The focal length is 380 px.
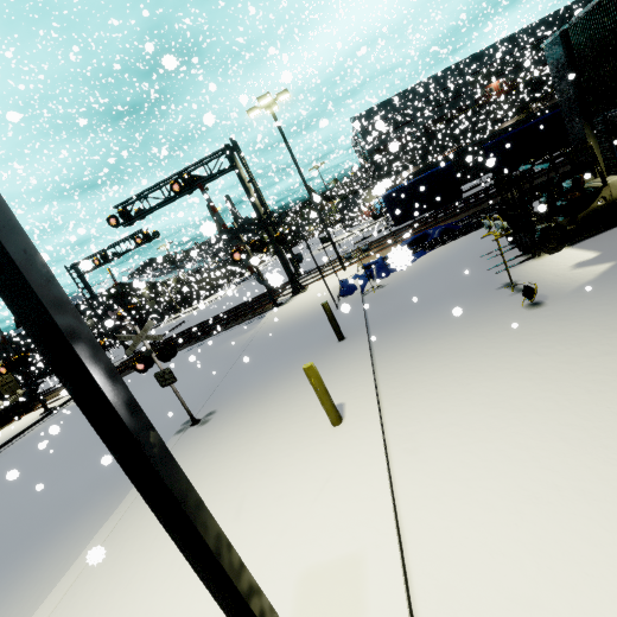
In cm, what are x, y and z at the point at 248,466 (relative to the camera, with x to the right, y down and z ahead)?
(-100, 270, 646)

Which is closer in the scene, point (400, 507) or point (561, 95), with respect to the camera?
point (400, 507)

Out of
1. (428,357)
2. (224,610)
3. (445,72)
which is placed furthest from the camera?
(445,72)

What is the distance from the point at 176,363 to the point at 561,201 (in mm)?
18805

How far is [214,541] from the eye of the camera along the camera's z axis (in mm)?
2270

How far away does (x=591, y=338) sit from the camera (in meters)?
5.44

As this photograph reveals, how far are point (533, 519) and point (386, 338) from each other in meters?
6.20

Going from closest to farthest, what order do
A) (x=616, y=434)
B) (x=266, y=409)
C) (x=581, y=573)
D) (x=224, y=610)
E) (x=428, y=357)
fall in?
(x=224, y=610) → (x=581, y=573) → (x=616, y=434) → (x=428, y=357) → (x=266, y=409)

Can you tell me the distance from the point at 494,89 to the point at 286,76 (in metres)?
62.8

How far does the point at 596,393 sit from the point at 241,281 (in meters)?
63.7

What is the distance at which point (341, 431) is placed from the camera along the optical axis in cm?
610

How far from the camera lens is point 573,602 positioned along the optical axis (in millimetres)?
2628

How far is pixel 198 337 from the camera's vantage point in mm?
25263

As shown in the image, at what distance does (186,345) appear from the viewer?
2501cm

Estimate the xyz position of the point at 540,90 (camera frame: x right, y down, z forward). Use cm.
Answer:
(3396, -3172, 5427)

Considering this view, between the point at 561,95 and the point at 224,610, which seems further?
the point at 561,95

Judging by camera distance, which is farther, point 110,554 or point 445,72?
point 445,72

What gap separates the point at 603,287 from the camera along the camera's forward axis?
22.0ft

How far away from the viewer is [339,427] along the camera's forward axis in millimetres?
6220

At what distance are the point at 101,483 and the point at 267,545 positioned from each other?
282 inches

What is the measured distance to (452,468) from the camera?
4406 mm

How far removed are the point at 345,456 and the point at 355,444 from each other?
0.25 meters

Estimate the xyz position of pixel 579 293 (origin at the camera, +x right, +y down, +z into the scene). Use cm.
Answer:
(515, -27, 690)
